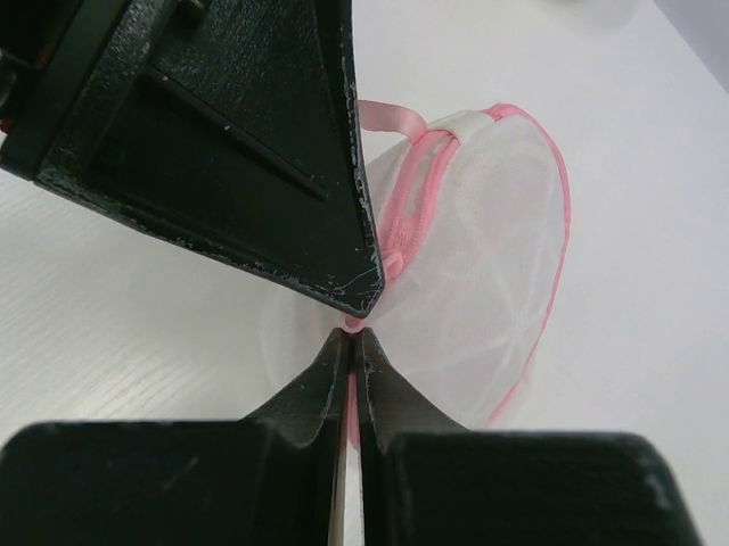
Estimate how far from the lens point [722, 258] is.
Roughly 42.0 centimetres.
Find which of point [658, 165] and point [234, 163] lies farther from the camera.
Point [658, 165].
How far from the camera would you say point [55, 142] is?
Roughly 6.5 centimetres.
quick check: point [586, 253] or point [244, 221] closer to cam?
Point [244, 221].
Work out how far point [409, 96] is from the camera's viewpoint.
Roughly 33.4 centimetres.
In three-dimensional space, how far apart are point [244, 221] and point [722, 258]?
Roughly 49.0 centimetres.
